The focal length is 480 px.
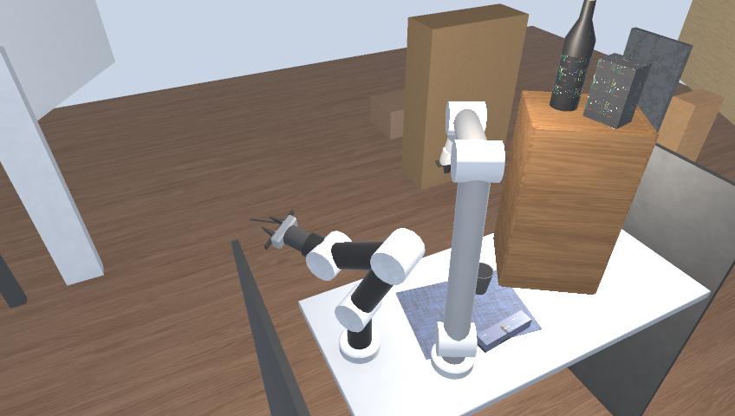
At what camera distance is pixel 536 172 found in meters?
1.330

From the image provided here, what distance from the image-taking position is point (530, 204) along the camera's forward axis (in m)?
1.393

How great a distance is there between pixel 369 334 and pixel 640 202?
110.9cm

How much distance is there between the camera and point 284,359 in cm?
102.1

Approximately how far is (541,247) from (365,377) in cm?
65.7

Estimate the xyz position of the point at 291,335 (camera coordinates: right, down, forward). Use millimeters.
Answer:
(-395, 666, 2519)

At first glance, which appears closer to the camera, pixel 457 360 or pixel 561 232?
pixel 457 360

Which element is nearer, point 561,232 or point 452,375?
point 452,375

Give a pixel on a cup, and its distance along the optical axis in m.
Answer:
[484,274], 1.582 m

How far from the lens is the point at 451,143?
1.400m

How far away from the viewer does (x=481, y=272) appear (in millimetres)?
1585

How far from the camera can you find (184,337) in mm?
2515

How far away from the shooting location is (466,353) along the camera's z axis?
127.2 cm

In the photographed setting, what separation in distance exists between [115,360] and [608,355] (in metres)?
2.315

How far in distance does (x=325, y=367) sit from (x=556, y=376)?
3.641 feet

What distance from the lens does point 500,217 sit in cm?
166.8

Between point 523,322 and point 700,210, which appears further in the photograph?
point 700,210

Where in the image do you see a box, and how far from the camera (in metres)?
(616,89), 1.208 metres

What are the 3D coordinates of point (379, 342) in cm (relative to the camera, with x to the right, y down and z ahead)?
(3.3, 38.6, 138.3)
